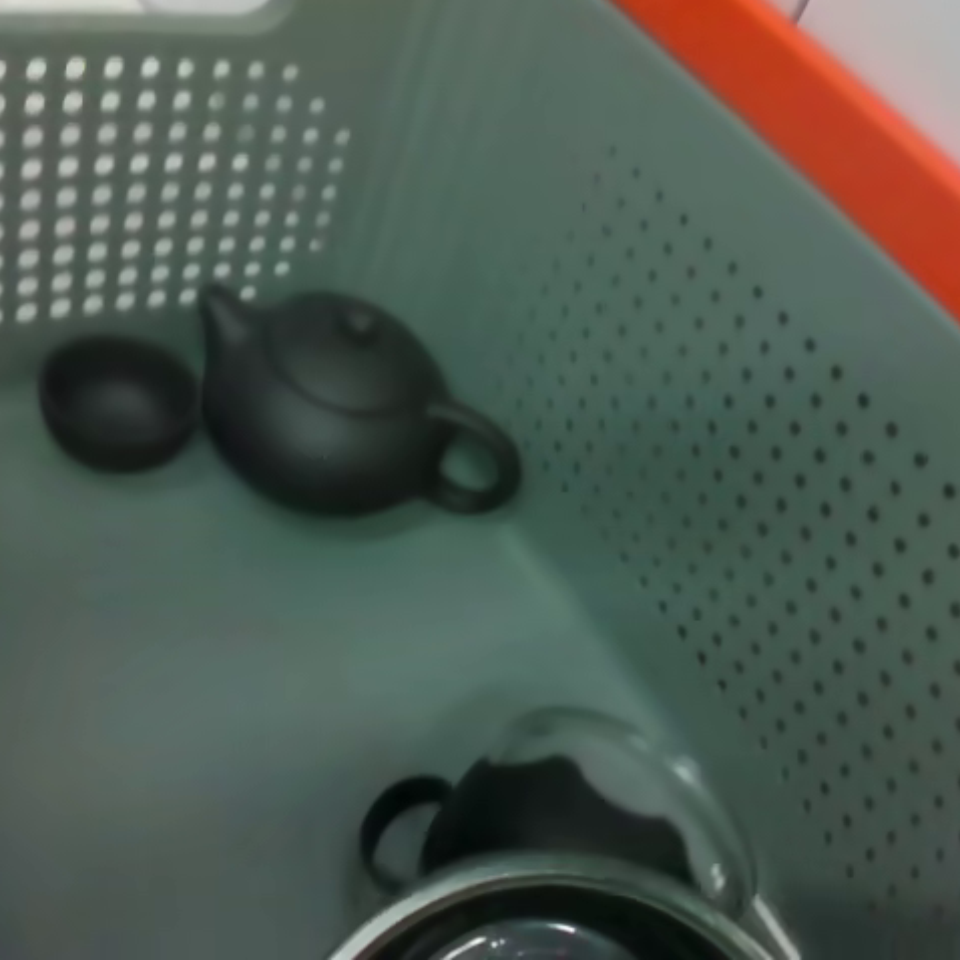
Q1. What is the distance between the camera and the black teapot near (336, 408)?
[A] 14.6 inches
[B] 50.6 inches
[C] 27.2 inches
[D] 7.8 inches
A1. A

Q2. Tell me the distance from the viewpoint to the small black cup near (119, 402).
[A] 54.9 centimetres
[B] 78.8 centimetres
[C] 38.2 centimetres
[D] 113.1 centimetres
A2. C

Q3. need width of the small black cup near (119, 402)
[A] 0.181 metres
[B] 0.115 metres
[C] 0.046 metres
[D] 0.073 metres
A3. C

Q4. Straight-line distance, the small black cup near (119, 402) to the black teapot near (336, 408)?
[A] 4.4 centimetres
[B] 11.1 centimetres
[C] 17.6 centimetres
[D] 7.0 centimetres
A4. D

